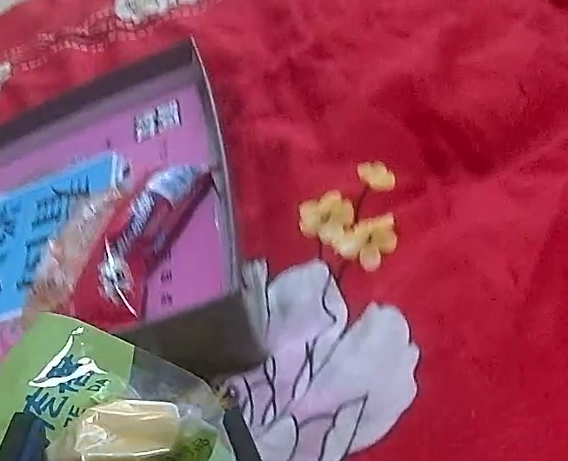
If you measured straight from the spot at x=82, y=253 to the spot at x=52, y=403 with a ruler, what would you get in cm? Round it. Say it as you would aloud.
nine centimetres
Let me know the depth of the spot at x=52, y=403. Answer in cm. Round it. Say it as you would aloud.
twelve centimetres
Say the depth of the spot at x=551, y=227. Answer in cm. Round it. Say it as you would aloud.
eighteen centimetres
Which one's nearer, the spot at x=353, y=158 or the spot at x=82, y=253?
the spot at x=82, y=253
